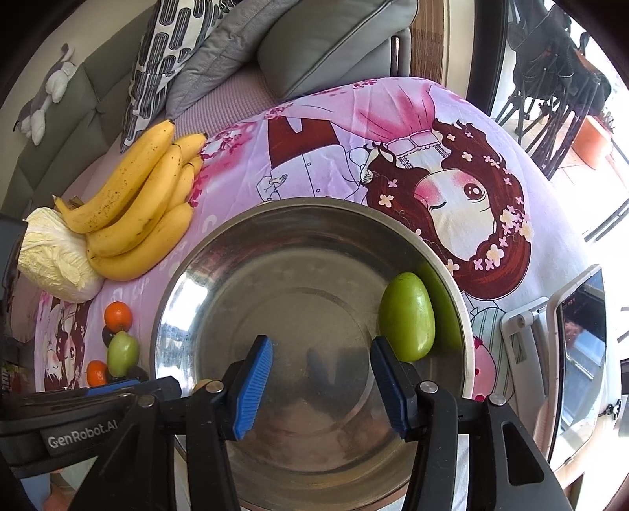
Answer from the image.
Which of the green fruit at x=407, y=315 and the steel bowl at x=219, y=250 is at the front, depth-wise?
I'd say the green fruit.
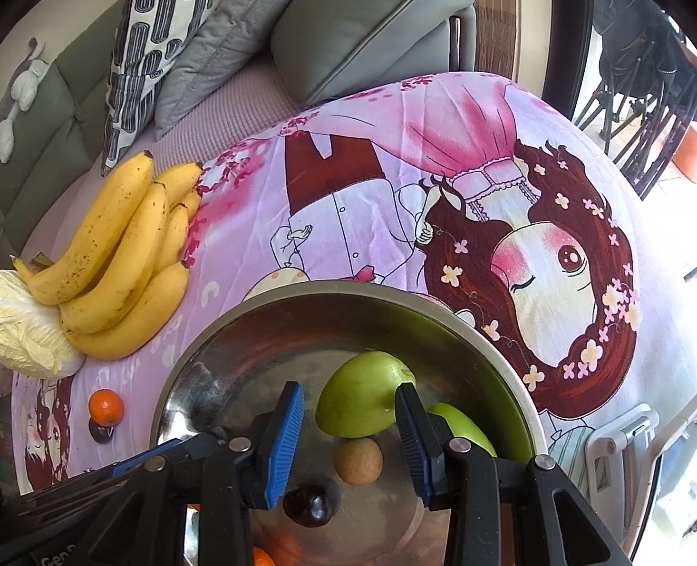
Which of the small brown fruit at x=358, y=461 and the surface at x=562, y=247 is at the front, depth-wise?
I'd say the small brown fruit at x=358, y=461.
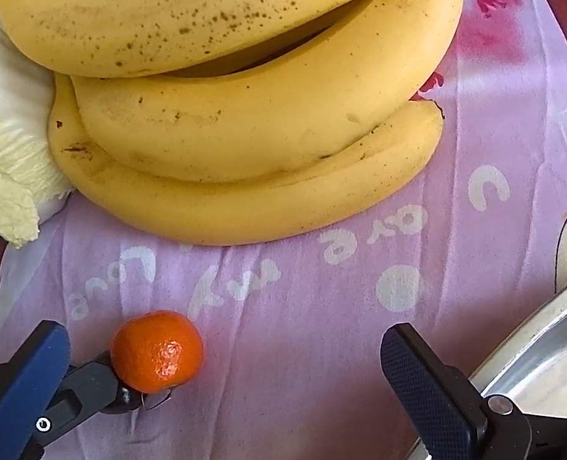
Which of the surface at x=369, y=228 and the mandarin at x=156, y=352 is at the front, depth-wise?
I'd say the mandarin at x=156, y=352.
